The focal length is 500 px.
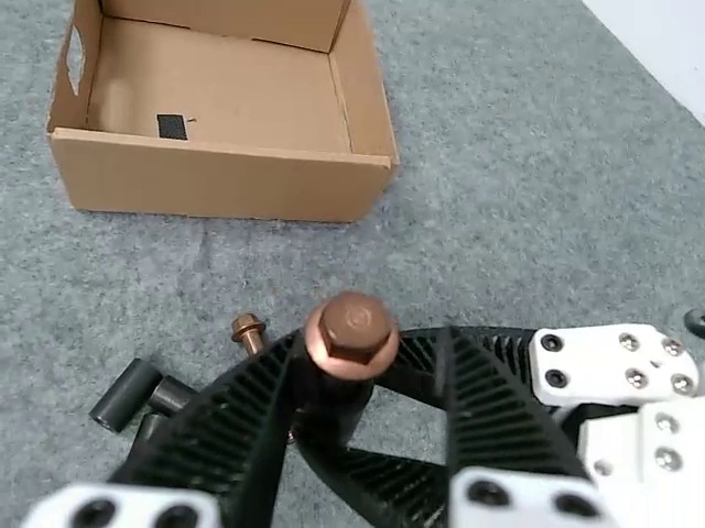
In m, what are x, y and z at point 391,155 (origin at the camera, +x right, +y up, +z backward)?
(0.032, 0.064, -0.311)

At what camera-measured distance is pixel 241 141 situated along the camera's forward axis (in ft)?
1.168

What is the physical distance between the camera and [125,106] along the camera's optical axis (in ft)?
1.139

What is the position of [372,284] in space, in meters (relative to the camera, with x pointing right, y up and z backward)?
(0.022, -0.017, -0.330)

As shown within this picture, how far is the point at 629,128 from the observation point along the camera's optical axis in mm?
519

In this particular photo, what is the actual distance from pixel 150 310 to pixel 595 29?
594mm

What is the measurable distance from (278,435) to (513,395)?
47 mm

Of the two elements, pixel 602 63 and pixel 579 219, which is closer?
pixel 579 219

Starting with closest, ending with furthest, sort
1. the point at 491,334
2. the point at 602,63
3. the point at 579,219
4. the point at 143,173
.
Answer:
the point at 491,334 → the point at 143,173 → the point at 579,219 → the point at 602,63

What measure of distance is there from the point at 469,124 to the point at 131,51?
0.921ft

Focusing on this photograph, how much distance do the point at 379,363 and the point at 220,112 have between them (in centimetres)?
30.7

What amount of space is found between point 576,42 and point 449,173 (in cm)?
29.8

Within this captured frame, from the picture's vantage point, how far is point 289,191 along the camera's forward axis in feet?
0.998

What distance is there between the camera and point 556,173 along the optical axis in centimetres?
44.8

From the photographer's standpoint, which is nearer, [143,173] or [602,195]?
[143,173]

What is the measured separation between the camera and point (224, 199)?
0.988 feet

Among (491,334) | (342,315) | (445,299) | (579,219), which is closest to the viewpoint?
(342,315)

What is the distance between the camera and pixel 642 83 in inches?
22.41

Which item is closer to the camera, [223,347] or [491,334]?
[491,334]

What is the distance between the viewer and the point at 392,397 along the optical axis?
29.4 cm

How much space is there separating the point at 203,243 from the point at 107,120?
0.113 meters

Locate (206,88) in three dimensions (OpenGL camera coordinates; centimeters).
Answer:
(-9.9, 12.7, -37.4)

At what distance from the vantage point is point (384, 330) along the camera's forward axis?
0.102 m
